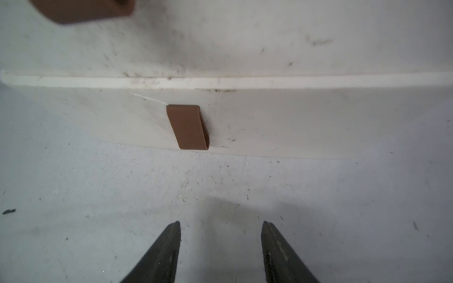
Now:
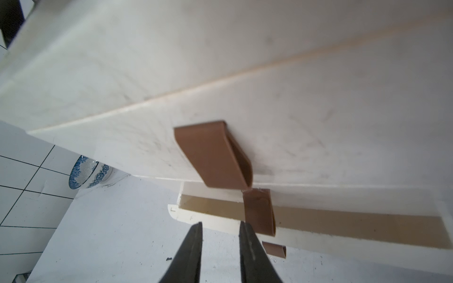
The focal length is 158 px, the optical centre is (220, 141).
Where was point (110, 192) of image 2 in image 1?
out of view
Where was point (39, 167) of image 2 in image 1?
out of view
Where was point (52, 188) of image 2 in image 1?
out of view
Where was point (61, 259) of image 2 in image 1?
out of view
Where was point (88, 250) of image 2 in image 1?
out of view
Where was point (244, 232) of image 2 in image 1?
on the gripper
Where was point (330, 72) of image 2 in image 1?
out of view
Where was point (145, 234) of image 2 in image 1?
out of view
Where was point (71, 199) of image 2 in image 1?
out of view
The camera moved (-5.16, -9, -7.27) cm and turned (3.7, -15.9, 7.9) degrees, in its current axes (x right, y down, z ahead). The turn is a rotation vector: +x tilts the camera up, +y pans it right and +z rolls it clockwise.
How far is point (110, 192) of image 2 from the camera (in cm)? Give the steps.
Same point in image 1: out of view, so can't triangulate
Estimated depth ≈ 41.0 cm
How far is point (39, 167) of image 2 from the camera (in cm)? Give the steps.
Same point in image 1: out of view, so can't triangulate
Estimated depth ≈ 45.0 cm
